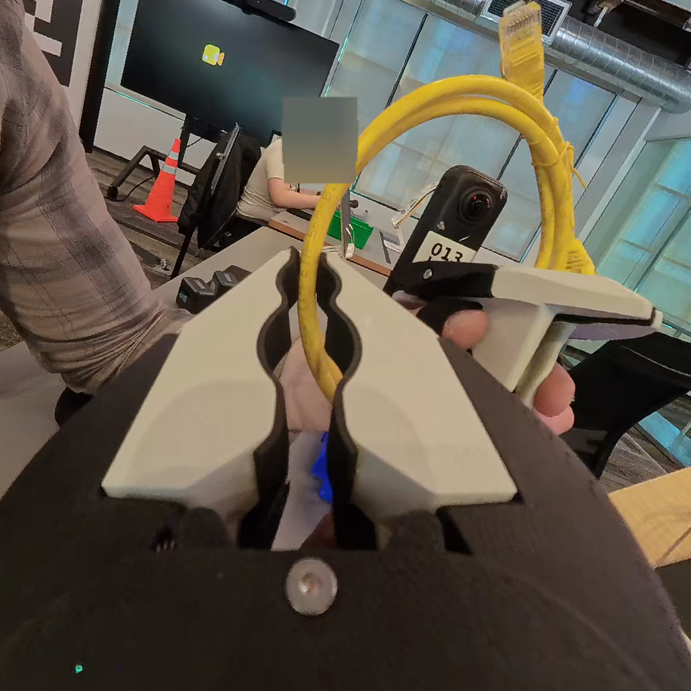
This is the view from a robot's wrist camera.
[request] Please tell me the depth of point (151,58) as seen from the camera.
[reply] Approximately 313 cm
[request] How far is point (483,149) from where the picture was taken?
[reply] Approximately 481 cm
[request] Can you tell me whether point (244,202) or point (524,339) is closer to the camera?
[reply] Point (524,339)
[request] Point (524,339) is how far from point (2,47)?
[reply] Approximately 32 cm
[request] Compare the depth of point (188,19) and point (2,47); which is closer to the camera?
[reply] Point (2,47)
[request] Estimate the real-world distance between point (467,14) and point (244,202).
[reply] Approximately 329 cm
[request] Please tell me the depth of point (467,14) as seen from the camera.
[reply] Approximately 374 cm
